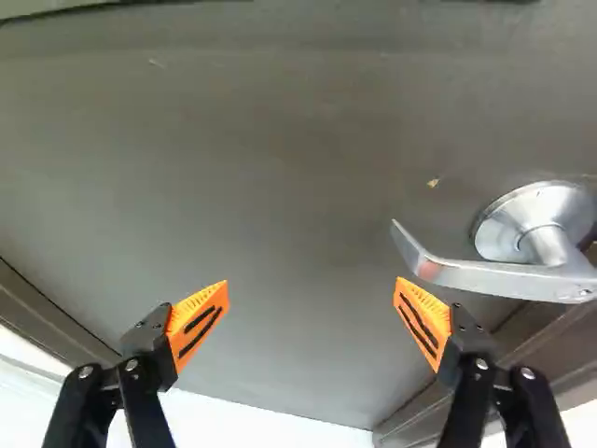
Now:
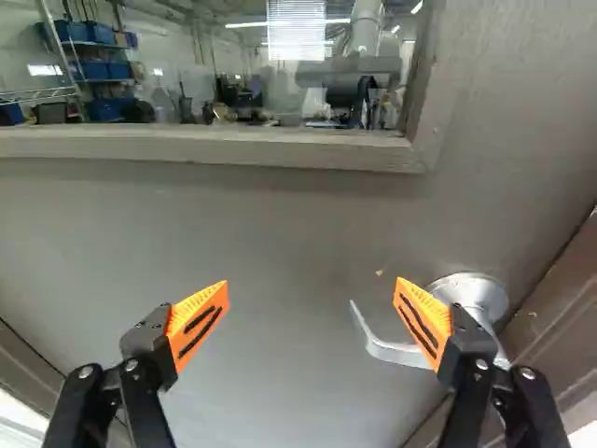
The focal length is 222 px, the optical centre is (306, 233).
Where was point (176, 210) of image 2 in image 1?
[174, 93]
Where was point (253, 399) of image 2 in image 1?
[266, 343]
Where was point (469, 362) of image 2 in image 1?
on the gripper
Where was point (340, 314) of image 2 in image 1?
[373, 242]
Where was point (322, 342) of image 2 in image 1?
[347, 279]
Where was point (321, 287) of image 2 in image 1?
[354, 205]
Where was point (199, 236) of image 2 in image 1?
[204, 133]
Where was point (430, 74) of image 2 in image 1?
out of view
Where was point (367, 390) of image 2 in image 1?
[389, 336]
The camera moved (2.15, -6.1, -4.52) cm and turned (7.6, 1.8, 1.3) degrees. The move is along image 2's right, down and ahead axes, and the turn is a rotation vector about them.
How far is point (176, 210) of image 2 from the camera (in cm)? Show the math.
Match in image 1: (174, 93)
Lens distortion: small
Corrected for the turn = (174, 93) rotated by (-7.6, -1.8, -1.3) degrees = (171, 132)
Disparity in y = 132 − 210 = -78 px
Pixels from centre = 132 − 233 = -101 px
Depth = (focal length × move down − pixels from centre × move ahead) ÷ disparity = (222 × (-6.1) − (-101) × (-4.52)) ÷ (-78) = (-1354.2 − 456.52) ÷ (-78) = -1810.72 ÷ (-78) = 23.2 cm
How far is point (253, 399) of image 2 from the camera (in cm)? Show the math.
Match in image 1: (266, 343)
Lens distortion: small
Corrected for the turn = (266, 343) rotated by (-7.6, -1.8, -1.3) degrees = (258, 384)
Disparity in y = 384 − 399 = -15 px
Pixels from centre = 384 − 233 = 151 px
Depth = (focal length × move down − pixels from centre × move ahead) ÷ disparity = (222 × (-6.1) − 151 × (-4.52)) ÷ (-15) = (-1354.2 − (-682.52)) ÷ (-15) = -671.68 ÷ (-15) = 44.8 cm
